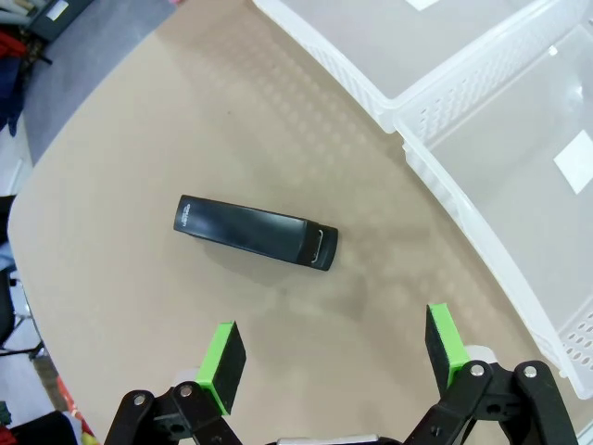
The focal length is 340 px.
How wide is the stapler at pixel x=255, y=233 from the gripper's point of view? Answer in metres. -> 0.027 m
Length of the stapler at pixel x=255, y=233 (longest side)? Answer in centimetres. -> Roughly 12.0 cm at its longest.
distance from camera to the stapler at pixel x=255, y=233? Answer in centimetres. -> About 20.8 cm.
